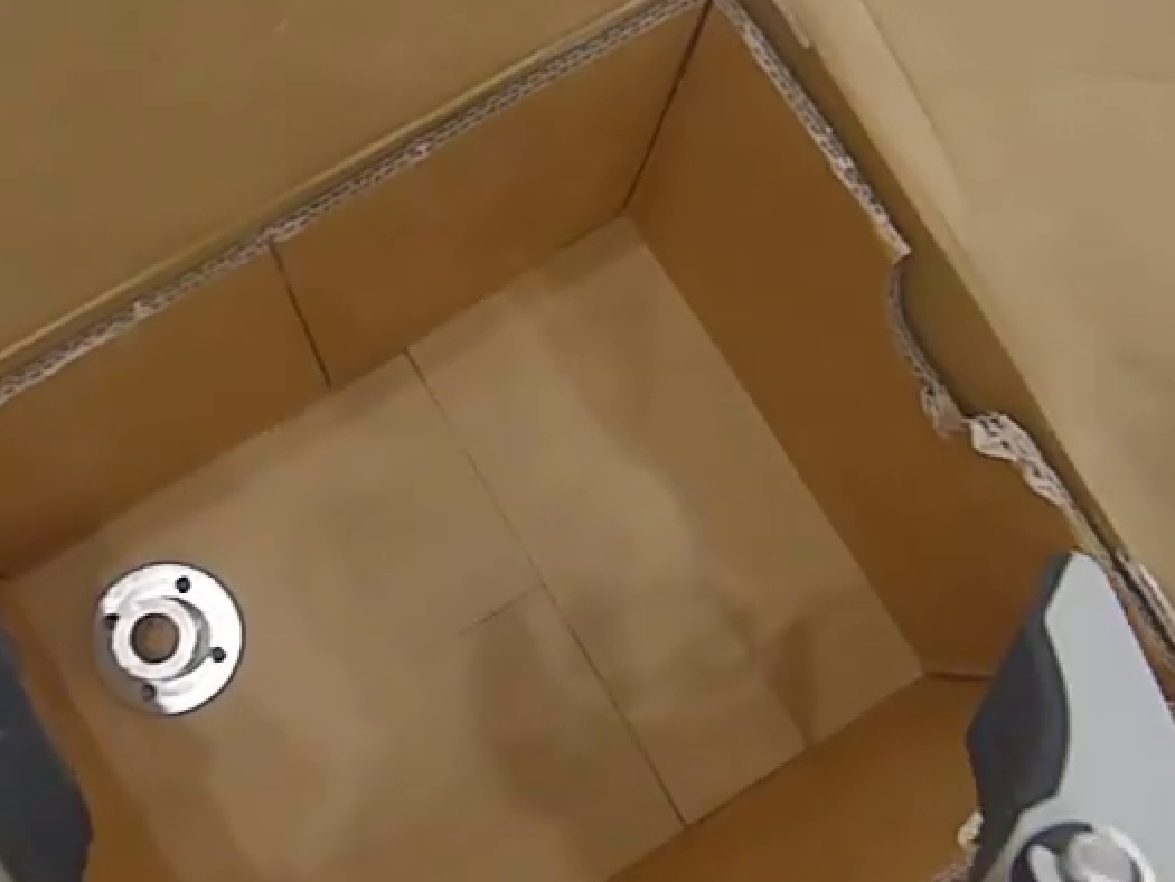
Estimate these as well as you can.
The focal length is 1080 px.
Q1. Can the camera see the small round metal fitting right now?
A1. yes

